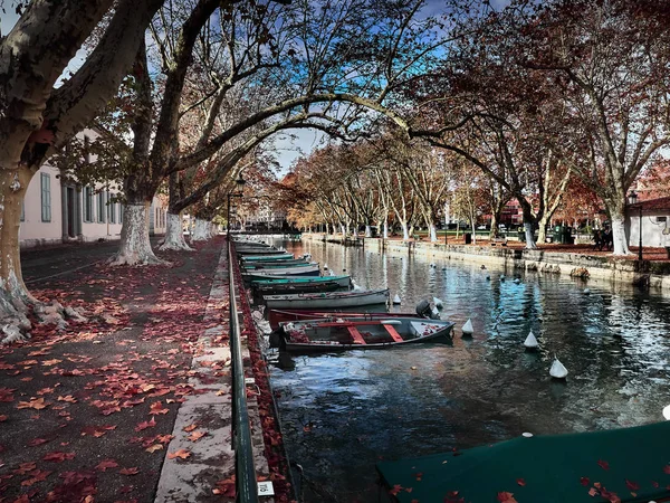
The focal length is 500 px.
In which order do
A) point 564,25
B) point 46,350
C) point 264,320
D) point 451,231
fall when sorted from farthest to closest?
point 451,231
point 564,25
point 264,320
point 46,350

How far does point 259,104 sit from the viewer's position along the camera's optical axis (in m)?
27.8

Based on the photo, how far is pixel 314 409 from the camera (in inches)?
317

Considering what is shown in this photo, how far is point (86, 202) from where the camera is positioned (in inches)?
1452

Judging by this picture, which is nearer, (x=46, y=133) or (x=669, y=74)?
(x=46, y=133)

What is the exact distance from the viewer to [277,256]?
97.9 ft

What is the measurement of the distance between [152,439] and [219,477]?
88 centimetres

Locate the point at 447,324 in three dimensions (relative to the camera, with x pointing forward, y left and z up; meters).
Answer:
(11.93, -2.67, -1.74)

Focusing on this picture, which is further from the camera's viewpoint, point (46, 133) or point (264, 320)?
point (264, 320)

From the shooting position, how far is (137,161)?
53.4 ft

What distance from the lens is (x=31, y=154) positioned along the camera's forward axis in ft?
27.0

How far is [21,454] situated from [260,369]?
15.7ft

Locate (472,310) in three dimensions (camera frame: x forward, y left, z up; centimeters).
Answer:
(1697, -466, -198)

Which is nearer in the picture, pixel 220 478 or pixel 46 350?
pixel 220 478

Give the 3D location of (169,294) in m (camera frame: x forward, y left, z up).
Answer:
(11.91, 3.93, -1.02)

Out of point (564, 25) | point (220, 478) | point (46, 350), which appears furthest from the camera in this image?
point (564, 25)

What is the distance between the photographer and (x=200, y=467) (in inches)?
142

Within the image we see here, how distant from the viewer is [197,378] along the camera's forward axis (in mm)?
5656

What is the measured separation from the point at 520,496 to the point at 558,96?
27302 millimetres

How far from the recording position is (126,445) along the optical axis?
397 cm

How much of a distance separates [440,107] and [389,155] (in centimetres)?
1601

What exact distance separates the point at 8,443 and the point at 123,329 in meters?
4.26

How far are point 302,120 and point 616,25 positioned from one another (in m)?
15.6
